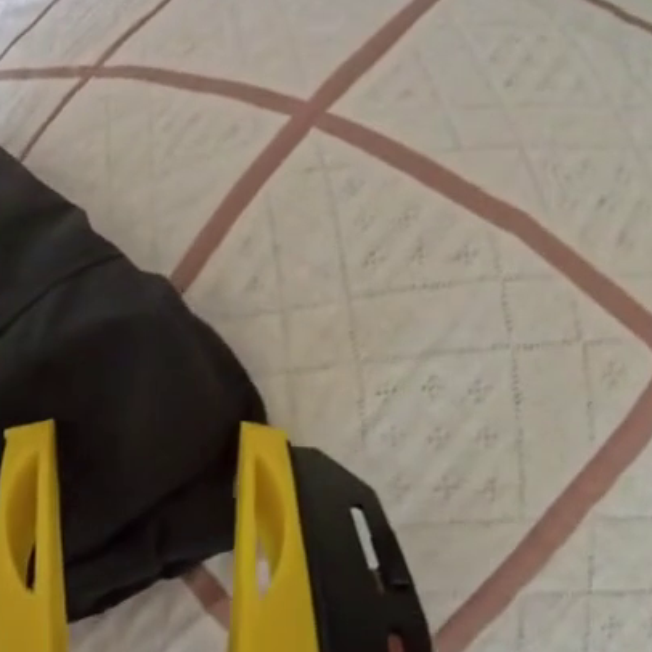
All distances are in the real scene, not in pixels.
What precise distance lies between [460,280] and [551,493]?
0.300 feet

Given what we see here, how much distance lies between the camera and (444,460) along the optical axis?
0.584ft

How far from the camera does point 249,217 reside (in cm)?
22.7

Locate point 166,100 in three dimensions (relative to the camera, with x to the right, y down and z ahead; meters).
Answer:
(-0.087, -0.150, 0.270)

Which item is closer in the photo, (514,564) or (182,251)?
(514,564)

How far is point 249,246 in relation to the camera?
22.2 cm

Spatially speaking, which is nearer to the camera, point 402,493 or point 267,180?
point 402,493

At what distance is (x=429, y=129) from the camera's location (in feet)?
0.729

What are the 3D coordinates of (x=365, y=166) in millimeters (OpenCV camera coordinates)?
(22, -77, 223)

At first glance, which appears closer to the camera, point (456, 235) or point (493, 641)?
point (493, 641)

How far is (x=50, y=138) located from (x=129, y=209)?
0.123 meters

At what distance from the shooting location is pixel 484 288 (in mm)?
196

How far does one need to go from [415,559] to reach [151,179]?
0.236m

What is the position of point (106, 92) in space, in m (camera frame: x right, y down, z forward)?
(-0.136, -0.180, 0.291)

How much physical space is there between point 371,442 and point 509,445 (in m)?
0.056

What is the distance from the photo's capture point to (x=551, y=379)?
180mm

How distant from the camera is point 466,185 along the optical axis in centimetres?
21.0

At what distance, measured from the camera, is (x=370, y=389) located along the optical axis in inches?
7.55

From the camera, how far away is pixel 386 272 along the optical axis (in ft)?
0.674

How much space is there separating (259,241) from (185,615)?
18.2cm

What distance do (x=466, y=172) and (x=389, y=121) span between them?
4.6cm
